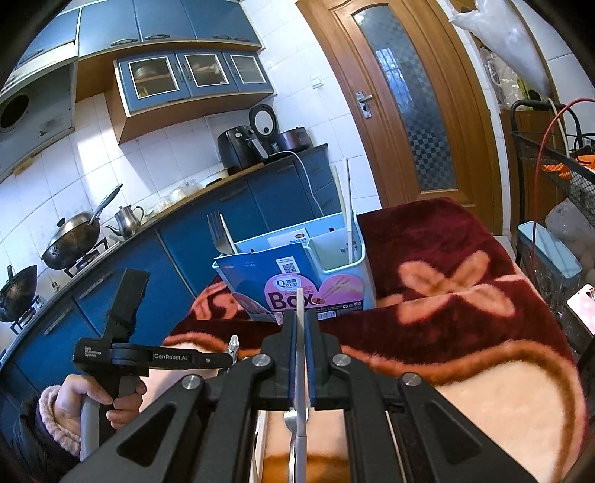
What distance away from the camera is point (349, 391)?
0.210ft

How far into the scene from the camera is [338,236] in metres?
0.280

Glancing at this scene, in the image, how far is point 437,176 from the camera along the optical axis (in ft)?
3.764

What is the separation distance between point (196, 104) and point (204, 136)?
301 millimetres

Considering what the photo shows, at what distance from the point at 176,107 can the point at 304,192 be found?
2.927ft

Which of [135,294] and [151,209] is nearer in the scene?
[135,294]

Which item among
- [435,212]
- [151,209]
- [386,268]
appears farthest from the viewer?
[151,209]

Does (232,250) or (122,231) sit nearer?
(232,250)

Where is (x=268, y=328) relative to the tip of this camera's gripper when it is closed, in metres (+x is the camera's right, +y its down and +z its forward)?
(-0.041, 0.059, 0.165)

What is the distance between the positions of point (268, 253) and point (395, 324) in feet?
0.512

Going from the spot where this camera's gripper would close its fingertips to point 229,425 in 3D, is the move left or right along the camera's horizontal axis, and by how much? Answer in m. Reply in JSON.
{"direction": "left", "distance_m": 0.020}

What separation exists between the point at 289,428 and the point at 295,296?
0.478 feet

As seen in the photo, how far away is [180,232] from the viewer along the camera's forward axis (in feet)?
2.407

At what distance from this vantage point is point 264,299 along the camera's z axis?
272mm

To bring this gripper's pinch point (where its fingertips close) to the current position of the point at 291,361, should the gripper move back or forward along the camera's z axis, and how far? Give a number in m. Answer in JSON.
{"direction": "back", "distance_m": 0.048}

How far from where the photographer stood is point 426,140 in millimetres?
1062

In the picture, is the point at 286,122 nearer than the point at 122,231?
No

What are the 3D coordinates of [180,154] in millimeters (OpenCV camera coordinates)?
(-725, -639, 1169)

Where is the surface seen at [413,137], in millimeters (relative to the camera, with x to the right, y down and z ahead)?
(687, -716, 1096)

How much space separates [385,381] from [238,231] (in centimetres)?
92.6

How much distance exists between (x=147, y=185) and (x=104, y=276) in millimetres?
732

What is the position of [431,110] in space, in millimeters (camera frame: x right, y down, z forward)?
(764, -843, 935)

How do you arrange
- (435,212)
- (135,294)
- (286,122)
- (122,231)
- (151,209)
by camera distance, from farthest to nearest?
1. (286,122)
2. (151,209)
3. (122,231)
4. (435,212)
5. (135,294)

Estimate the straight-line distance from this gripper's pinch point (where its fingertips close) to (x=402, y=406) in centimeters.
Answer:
8.0

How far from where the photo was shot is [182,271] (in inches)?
29.15

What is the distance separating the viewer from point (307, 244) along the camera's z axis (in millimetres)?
279

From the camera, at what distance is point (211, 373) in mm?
246
